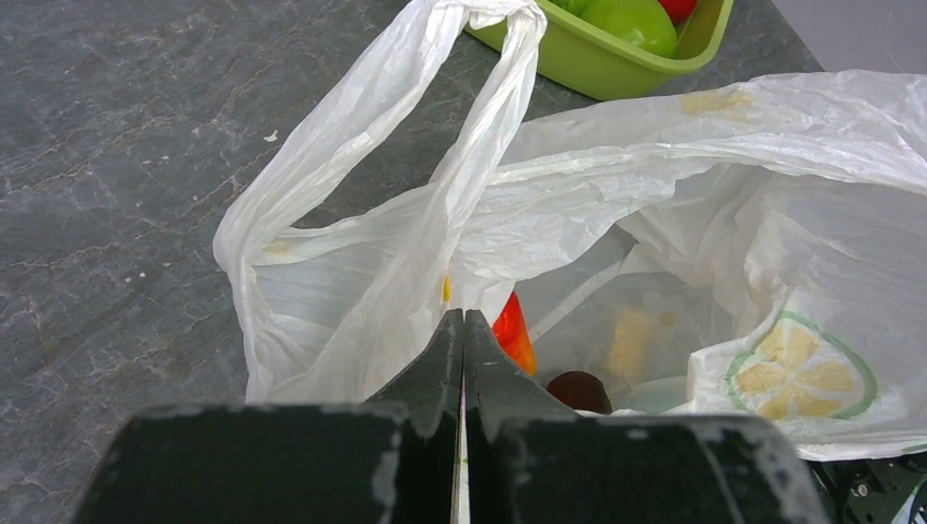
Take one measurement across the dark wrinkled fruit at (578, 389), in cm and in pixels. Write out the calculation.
Physical size ≈ 3.7 cm
Endpoints: (548, 384), (607, 395)
Apparent size = √((607 - 548)² + (395 - 384)²) = 60 px
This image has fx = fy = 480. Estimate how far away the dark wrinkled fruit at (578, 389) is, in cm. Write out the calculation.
Depth = focal length × physical size / apparent size = 480 × 3.7 / 60 = 29.6 cm
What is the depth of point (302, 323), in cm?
16.0
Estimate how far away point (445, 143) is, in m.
0.360
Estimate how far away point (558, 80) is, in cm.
40.0
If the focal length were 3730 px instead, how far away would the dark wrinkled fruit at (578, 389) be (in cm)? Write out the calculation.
Depth = focal length × physical size / apparent size = 3730 × 3.7 / 60 = 230.0 cm
